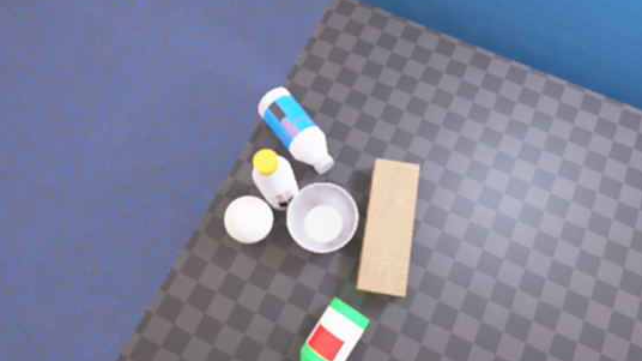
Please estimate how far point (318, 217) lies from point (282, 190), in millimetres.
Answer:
99
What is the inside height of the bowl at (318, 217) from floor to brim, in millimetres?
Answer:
48
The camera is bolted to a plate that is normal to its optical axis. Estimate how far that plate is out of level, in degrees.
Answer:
20
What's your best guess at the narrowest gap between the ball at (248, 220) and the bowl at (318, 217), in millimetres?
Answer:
27
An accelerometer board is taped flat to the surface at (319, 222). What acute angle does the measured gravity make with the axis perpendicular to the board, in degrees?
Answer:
0
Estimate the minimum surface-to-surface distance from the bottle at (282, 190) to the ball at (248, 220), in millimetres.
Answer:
6
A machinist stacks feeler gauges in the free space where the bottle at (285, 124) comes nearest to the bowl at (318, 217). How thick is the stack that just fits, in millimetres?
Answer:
28
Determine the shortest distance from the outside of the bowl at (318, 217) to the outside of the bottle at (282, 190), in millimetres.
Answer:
7
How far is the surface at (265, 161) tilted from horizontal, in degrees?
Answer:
0
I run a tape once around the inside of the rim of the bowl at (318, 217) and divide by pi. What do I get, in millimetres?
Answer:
100
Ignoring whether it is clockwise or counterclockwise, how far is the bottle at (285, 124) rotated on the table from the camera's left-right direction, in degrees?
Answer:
53
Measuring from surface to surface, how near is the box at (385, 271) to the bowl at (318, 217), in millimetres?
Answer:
17
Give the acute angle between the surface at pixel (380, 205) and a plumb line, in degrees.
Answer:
90
